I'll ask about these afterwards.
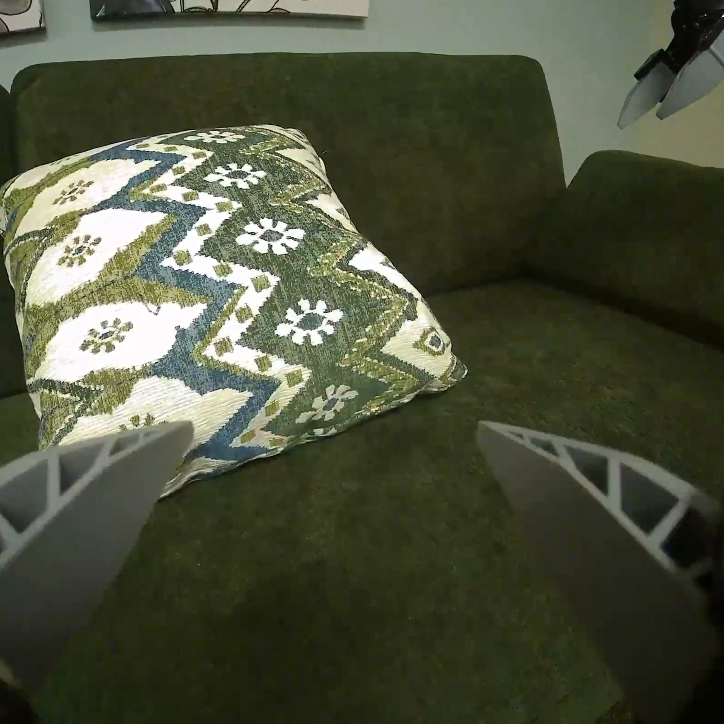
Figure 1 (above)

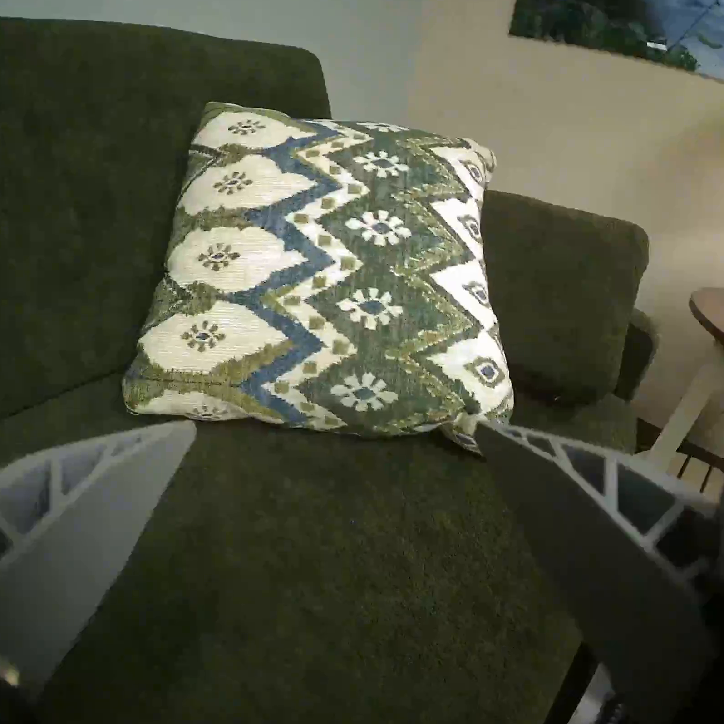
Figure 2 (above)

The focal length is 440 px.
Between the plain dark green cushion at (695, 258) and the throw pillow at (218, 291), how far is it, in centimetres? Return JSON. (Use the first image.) {"result_cm": 64.3}
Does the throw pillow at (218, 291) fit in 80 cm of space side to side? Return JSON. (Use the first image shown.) {"result": true}
